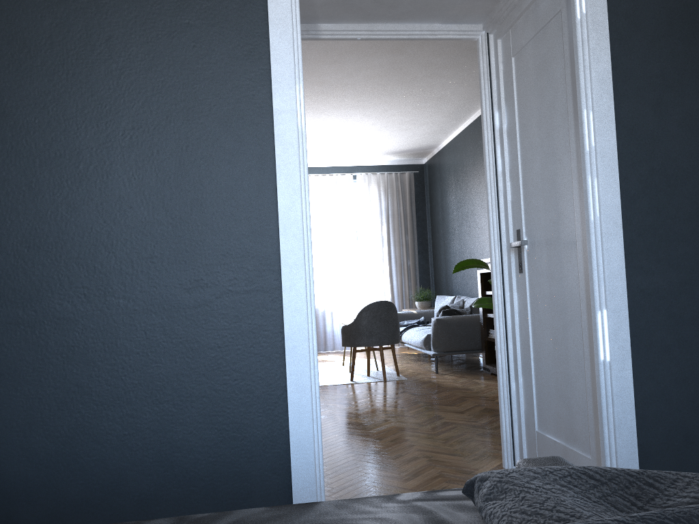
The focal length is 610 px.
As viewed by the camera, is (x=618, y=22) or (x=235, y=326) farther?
(x=618, y=22)

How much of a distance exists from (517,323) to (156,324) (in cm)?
177

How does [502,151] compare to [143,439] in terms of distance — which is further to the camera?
[502,151]

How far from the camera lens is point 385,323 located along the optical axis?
240 inches

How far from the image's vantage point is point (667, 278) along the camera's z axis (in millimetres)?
2130

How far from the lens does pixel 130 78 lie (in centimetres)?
193

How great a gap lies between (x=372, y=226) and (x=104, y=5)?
306 inches

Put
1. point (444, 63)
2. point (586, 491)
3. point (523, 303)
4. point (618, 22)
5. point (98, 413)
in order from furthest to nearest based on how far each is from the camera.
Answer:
point (444, 63), point (523, 303), point (618, 22), point (98, 413), point (586, 491)

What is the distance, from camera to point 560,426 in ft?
8.48

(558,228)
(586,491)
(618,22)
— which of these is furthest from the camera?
(558,228)

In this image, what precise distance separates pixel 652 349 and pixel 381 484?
1.39 metres

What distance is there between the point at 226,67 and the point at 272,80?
6.2 inches

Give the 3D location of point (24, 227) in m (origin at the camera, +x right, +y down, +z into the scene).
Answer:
(-1.00, -0.14, 1.87)

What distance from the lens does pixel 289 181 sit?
195 cm

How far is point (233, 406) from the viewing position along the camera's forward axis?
193 centimetres

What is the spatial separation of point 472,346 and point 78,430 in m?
5.02

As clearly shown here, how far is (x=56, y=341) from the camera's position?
1.87 meters

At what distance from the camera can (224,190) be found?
1950mm

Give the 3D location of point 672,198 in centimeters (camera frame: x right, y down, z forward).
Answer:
(115, -26, 214)

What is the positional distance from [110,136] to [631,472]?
171 centimetres

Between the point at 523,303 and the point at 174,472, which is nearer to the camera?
the point at 174,472

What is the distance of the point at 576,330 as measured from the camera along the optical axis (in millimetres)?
2402

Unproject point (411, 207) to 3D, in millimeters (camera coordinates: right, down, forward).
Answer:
(1002, -1036, 9706)
